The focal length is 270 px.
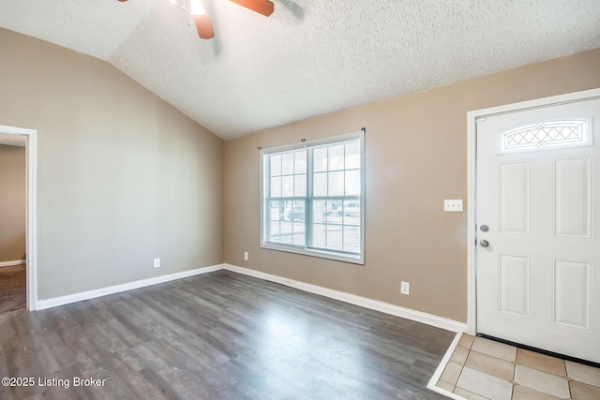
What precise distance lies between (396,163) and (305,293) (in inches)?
81.8

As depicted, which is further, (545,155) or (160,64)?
(160,64)

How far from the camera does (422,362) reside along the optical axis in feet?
6.89

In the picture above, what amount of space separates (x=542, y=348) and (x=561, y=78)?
7.27 ft

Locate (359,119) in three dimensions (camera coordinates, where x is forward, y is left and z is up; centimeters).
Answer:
(331, -73, 99)

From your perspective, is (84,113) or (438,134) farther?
(84,113)

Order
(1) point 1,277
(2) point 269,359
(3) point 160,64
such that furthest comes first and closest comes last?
(1) point 1,277 > (3) point 160,64 > (2) point 269,359

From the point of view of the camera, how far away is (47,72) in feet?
10.5

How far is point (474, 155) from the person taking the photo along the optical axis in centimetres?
254

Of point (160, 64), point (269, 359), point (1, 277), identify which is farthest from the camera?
point (1, 277)

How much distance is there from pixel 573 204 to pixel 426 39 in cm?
177

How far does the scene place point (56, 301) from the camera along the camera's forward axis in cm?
326

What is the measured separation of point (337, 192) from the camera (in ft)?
11.8

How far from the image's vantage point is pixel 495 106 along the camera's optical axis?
2.44 m

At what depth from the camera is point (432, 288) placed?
9.09 ft

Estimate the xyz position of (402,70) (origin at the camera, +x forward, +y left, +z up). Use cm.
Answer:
(266, -101, 127)

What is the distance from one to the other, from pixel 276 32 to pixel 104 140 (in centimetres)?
273

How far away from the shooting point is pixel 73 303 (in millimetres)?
3312

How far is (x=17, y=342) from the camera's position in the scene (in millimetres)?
2391

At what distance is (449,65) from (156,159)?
3.98 metres

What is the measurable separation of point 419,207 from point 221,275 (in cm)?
332

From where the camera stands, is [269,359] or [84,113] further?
[84,113]

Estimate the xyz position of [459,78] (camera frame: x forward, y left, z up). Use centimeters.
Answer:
(258, -152, 116)
